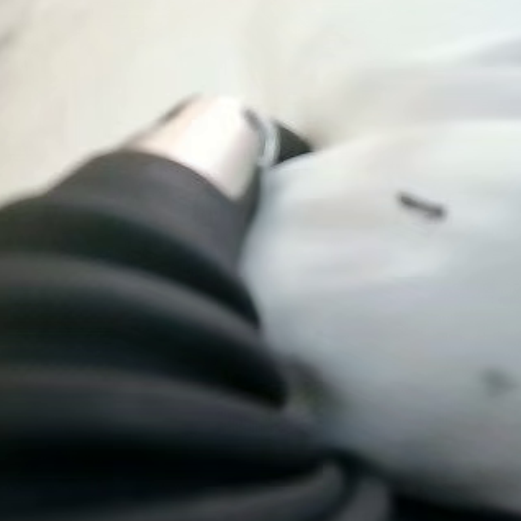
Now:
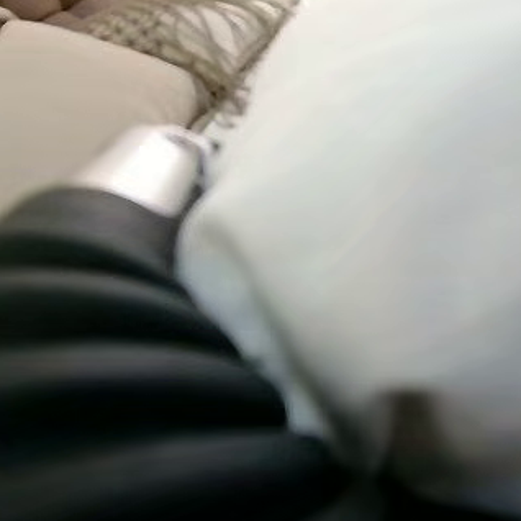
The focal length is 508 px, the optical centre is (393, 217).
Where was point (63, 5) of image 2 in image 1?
out of view
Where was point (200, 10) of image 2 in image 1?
out of view
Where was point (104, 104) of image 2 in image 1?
out of view
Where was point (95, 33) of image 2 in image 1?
out of view
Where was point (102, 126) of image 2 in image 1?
out of view
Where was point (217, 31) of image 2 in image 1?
out of view
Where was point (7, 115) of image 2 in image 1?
out of view
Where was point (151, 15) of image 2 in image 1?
out of view
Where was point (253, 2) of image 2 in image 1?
out of view
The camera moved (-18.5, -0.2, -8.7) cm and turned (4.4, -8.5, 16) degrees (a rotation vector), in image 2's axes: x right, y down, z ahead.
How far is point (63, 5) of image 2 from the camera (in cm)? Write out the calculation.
In image 1: out of view, so can't triangulate
Estimated depth ≈ 112.2 cm
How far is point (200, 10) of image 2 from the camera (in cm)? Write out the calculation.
In image 1: out of view, so can't triangulate
Estimated depth ≈ 101.4 cm
